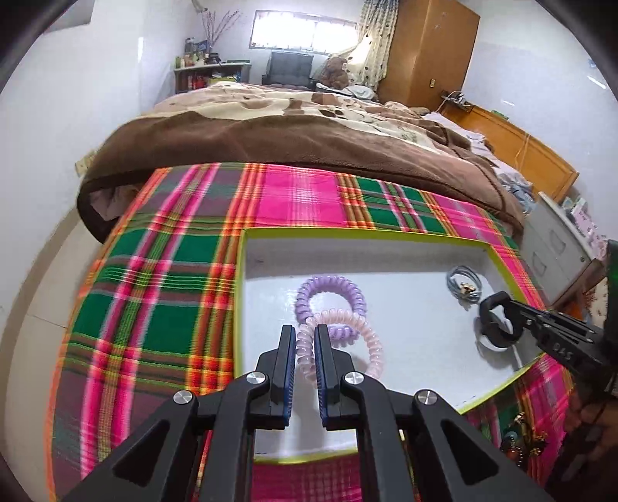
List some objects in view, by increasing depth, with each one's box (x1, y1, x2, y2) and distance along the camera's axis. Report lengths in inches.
white tray: [234, 228, 540, 463], 6.5 in
purple spiral hair tie: [295, 275, 367, 346], 7.1 in
brown blanket: [78, 83, 523, 240], 22.1 in
teddy bear: [319, 56, 349, 90], 74.0 in

